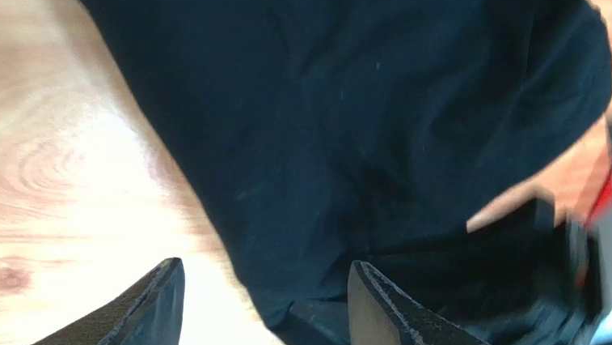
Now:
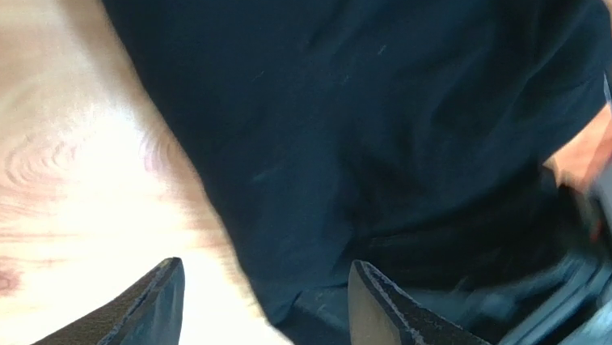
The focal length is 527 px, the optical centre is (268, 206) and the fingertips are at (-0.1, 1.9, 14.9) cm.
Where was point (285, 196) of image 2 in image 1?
[281, 203]
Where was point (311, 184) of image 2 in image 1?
[306, 192]
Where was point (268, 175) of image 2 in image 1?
[251, 193]
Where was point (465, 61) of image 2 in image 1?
[458, 76]
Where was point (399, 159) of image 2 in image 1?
[397, 166]
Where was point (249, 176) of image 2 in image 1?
[233, 194]
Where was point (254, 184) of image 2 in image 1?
[239, 201]
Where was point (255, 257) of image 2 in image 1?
[248, 265]
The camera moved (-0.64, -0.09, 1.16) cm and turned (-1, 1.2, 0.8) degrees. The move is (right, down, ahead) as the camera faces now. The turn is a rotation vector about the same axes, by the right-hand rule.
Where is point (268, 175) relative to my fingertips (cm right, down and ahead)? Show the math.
In image 1: (251, 193)
Lens distortion: too large to triangulate
Estimated depth ≈ 24.2 cm
Right of the camera = (x − centre x) × depth / focal length = (268 − 268) × 24.2 / 527 = 0.0 cm
Down from the camera = (y − centre y) × depth / focal length = (175 − 206) × 24.2 / 527 = -1.4 cm
From the fingertips = (right, down, depth) − fingertips = (0.0, -1.4, 24.2) − (-0.1, 1.9, 14.9) = (0.1, -3.3, 9.3) cm
Between the fingers? no
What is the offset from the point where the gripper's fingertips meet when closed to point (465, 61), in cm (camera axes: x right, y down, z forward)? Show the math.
In image 1: (458, 76)
Lens distortion: small
Without the rotation = (458, 76) rotated by (1, -1.2, -0.8) degrees = (445, 65)
Shift in x = 445 − 465 = -20 px
Pixels from centre = 445 − 268 = 177 px
Depth = (focal length × move right − pixels from centre × move ahead) / shift = (527 × (-0.64) − 177 × 1.16) / (-20) = (-337.28 − 205.32) / (-20) = -542.6 / (-20) = 27.1 cm
Right of the camera = (x − centre x) × depth / focal length = (465 − 268) × 27.1 / 527 = 10.1 cm
Down from the camera = (y − centre y) × depth / focal length = (61 − 206) × 27.1 / 527 = -7.5 cm
From the fingertips = (right, down, depth) − fingertips = (10.1, -7.5, 27.1) − (-0.1, 1.9, 14.9) = (10.2, -9.4, 12.2) cm
Between the fingers? no
